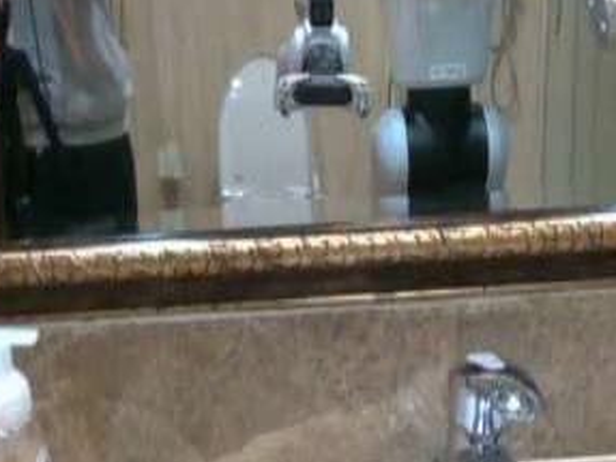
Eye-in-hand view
At what distance from the camera does the spot at (x=71, y=342) appear, in m?
The camera is 0.50 m from the spot at (x=71, y=342).
Work out which of the spot at (x=468, y=312) and the spot at (x=587, y=132) is closer to the camera.
Closer: the spot at (x=468, y=312)
What's the range from the camera to the spot at (x=217, y=63), in m?
Somewhere near 1.95 m.
What is the distance between the camera and the spot at (x=329, y=310), in m?
I'd estimate 0.49 m.
Along the viewing direction, how far away is the spot at (x=559, y=179), in m?
Its depth is about 2.14 m.
